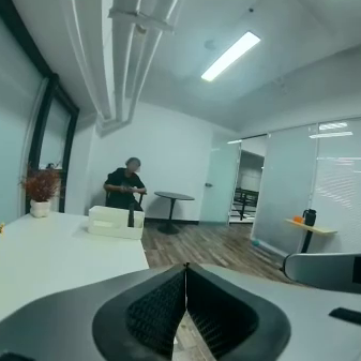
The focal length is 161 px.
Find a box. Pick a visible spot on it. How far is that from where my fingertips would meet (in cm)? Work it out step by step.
Where the fingertips would meet: pixel (197, 256), depth ~ 11.0 cm
Box: pixel (114, 222), depth ~ 68.1 cm
Ahead = object depth - fingertip depth = 68.1 - 11.0 = 57.1 cm
Right of the fingertips ~ -33.2 cm
Down from the fingertips ~ 12.6 cm
Straight-line distance = sqrt(ahead**2 + right**2 + down**2) = sqrt(57.1**2 + (-33.2)**2 + 12.6**2) = 67.2 cm
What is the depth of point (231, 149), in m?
4.141
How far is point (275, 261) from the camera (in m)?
2.355
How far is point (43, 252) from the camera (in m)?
0.407
